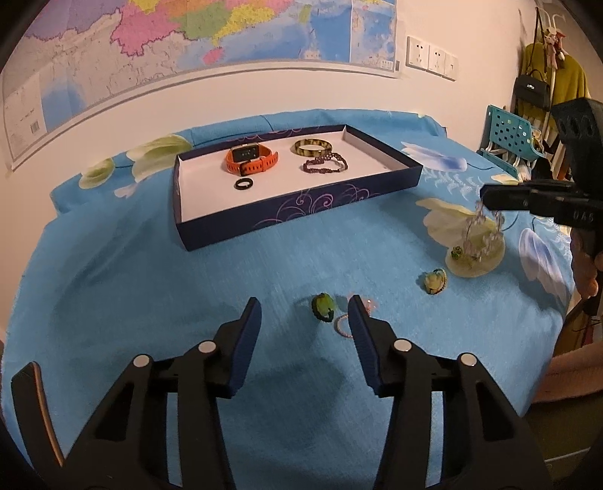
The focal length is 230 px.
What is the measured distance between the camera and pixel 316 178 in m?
0.284

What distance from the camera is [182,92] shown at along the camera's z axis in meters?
0.296

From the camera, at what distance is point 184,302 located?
15.1cm

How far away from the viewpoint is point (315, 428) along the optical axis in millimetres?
95

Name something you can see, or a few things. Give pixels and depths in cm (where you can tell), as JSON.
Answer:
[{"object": "turquoise chair", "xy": [509, 136]}, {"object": "orange watch", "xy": [251, 160]}, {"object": "yellow-green trinket", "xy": [435, 281], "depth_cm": 16.1}, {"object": "black ring", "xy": [243, 184]}, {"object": "navy tray", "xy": [302, 211], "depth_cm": 22.3}, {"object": "small pink ring", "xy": [343, 324]}]

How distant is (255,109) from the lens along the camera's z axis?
37.7 centimetres

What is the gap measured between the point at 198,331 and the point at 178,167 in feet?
0.768

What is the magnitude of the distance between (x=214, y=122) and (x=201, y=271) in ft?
1.030

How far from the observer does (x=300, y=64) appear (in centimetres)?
34.6

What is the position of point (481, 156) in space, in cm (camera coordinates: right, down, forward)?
(44.3, -21.5, 42.3)

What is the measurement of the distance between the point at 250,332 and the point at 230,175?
0.241 metres

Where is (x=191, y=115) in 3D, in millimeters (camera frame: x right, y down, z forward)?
(-199, -226, 331)

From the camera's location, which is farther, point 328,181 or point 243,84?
point 243,84

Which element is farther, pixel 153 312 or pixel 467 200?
pixel 467 200

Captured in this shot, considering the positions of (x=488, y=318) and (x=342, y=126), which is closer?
(x=488, y=318)

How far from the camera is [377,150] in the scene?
1.099 ft

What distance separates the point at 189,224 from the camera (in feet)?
0.571

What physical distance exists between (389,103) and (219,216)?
1.712ft
